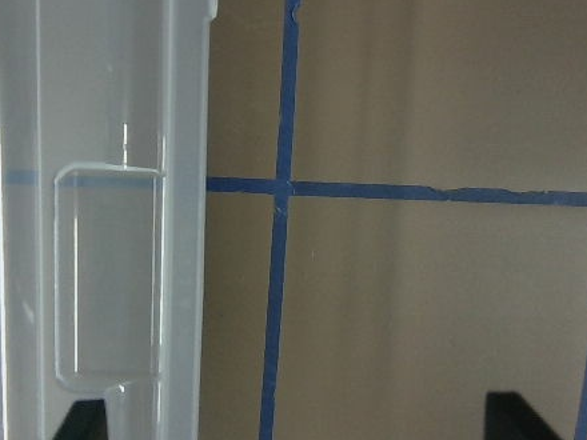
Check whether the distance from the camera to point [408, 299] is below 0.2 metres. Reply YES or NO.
NO
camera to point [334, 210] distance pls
about 0.424 metres
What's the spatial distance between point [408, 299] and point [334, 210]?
about 0.085 metres
